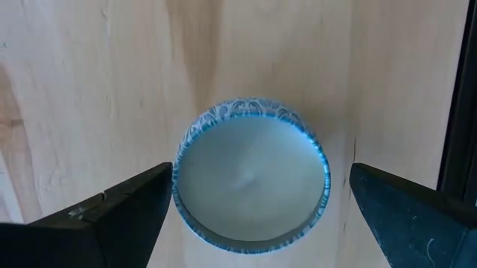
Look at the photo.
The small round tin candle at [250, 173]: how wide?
Approximately 5.9 centimetres
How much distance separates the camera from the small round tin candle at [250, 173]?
Approximately 9.6 centimetres
